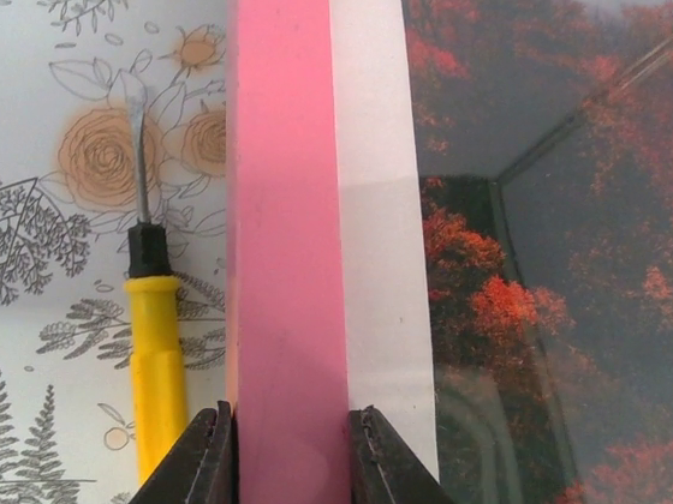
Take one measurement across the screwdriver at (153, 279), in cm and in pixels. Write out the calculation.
Actual size ~ 1.7 cm
Endpoints: (126, 281), (176, 278)
Apparent size = sqrt((176 - 126)**2 + (281 - 278)**2) = 50 px
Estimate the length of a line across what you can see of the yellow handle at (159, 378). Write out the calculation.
Actual size ~ 1.7 cm
Endpoints: (132, 381), (183, 377)
Apparent size = sqrt((183 - 132)**2 + (381 - 377)**2) = 51 px
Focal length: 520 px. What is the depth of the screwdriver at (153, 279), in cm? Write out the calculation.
Depth = focal length * actual size / apparent size = 520 * 1.7 / 50 = 17.7 cm
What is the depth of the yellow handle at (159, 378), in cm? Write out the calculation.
Depth = focal length * actual size / apparent size = 520 * 1.7 / 51 = 17.3 cm
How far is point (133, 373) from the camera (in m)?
0.175
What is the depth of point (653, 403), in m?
0.185
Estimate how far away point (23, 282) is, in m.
0.191
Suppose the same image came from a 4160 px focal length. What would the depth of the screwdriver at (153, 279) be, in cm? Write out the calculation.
Depth = focal length * actual size / apparent size = 4160 * 1.7 / 50 = 141.4 cm
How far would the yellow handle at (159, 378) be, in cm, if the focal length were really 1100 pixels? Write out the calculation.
Depth = focal length * actual size / apparent size = 1100 * 1.7 / 51 = 36.7 cm
